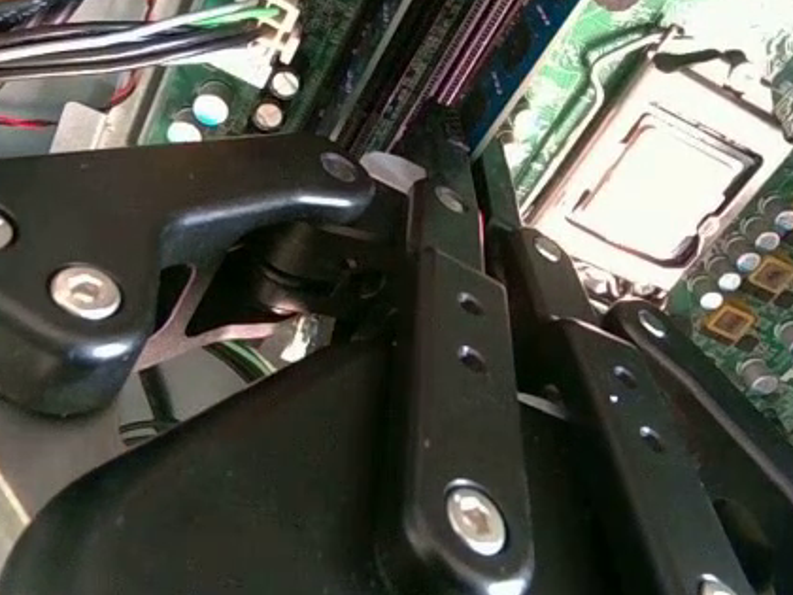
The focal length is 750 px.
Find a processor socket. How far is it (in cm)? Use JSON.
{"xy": [682, 153], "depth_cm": 18.1}
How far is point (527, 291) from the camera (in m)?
0.116
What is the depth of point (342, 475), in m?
0.073
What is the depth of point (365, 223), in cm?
11.7
